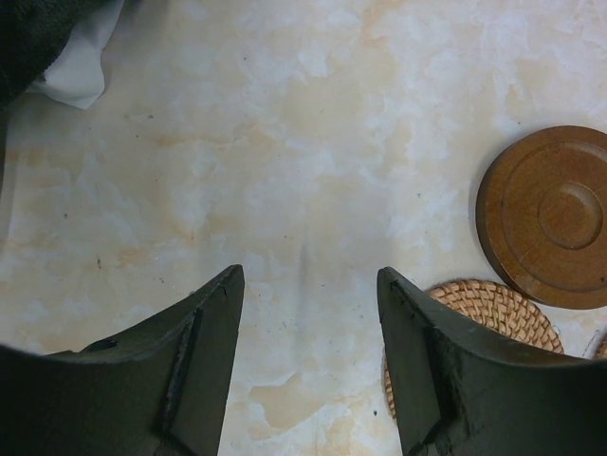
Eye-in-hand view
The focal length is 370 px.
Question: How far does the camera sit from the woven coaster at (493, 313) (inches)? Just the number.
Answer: 8.4

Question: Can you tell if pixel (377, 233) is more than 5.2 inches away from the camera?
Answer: yes

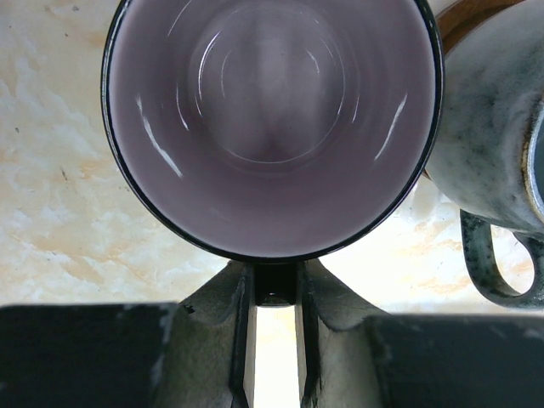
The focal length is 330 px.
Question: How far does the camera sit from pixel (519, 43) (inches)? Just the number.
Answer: 4.3

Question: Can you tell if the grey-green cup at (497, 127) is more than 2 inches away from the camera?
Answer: yes

